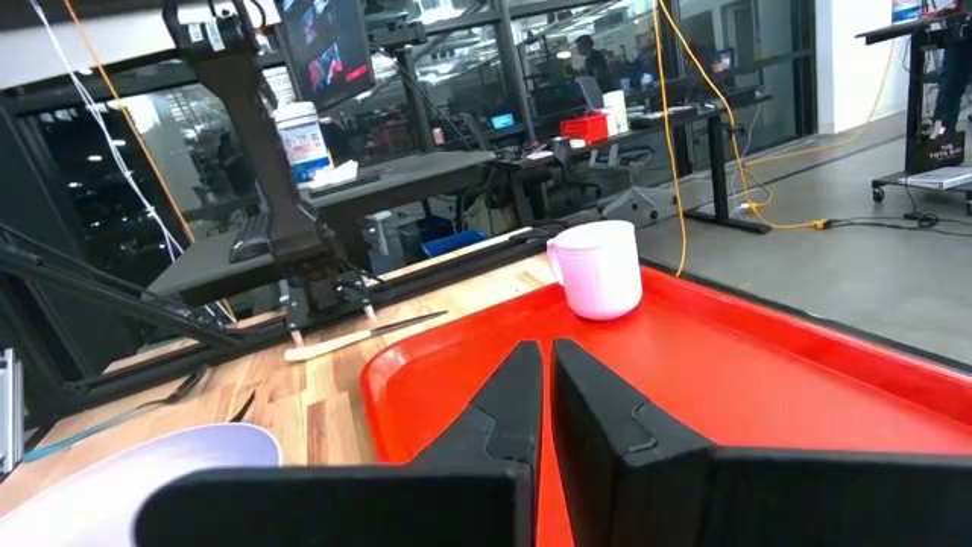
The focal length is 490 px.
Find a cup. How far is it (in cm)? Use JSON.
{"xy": [593, 252], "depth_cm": 50.4}
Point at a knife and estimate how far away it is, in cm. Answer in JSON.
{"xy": [298, 354], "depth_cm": 65.3}
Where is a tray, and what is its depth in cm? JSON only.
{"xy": [767, 380], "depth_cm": 38.3}
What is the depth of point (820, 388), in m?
0.36
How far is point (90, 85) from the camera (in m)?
3.21
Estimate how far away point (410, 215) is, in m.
3.95
